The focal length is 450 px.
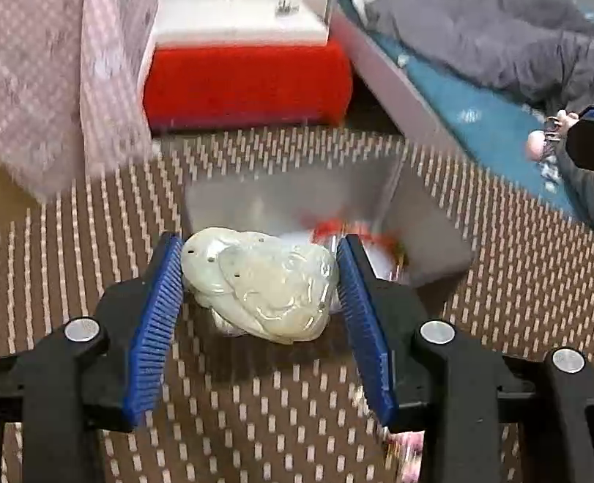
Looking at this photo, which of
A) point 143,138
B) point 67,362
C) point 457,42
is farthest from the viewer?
point 457,42

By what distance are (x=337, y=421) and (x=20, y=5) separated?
86.1 centimetres

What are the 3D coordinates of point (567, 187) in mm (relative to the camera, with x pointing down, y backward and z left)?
(-85, -880, -604)

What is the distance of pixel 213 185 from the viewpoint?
245 millimetres

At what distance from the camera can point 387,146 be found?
40.1cm

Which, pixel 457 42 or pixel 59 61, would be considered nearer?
pixel 59 61

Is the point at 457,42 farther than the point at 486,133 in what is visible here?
Yes

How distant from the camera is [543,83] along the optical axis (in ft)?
3.374

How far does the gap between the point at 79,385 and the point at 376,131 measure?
5.428 feet

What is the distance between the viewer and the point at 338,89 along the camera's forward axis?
1467 millimetres

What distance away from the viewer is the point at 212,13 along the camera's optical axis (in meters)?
1.322

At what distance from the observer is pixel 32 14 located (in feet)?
2.196

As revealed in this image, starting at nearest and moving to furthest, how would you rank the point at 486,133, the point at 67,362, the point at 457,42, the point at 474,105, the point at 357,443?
the point at 67,362
the point at 357,443
the point at 486,133
the point at 474,105
the point at 457,42

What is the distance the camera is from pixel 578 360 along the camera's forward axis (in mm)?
73

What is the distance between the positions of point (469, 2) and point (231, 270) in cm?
150.1

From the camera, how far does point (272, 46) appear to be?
1285mm

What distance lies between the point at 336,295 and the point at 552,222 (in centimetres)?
32.5

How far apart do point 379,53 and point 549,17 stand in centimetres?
66.5

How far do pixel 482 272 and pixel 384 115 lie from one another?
148.1 centimetres

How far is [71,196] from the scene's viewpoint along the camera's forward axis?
30.5cm

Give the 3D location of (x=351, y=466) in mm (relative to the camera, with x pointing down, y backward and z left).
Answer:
(120, -216, -30)

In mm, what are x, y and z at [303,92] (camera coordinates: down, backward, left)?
(-488, -1439, -25)

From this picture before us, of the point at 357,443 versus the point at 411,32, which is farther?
the point at 411,32
